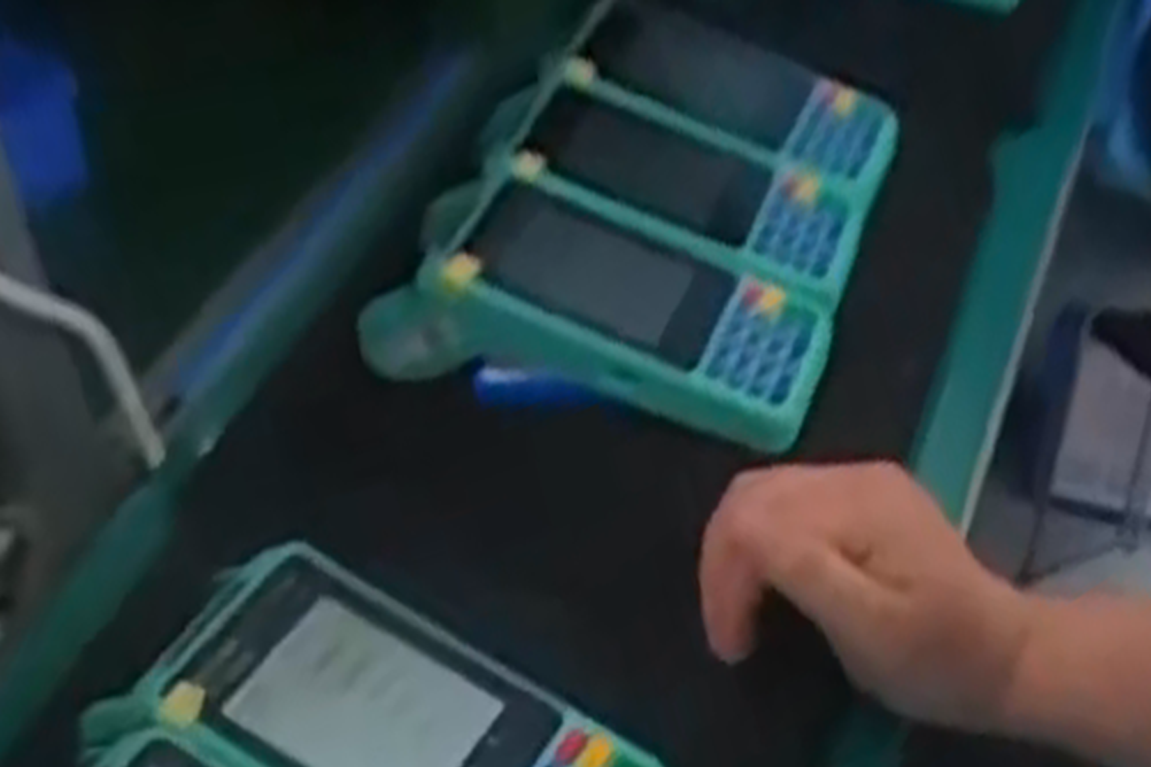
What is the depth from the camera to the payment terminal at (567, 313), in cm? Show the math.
Opposite edges: (367, 304), (815, 393)
True size across the view ≈ 17.7 cm
Apparent size = √((815 − 367)² + (393 − 304)²) = 457 px
Focal length ≈ 1720 px
Depth = focal length × true size ÷ apparent size = 1720 × 17.7 ÷ 457 = 66.6 cm
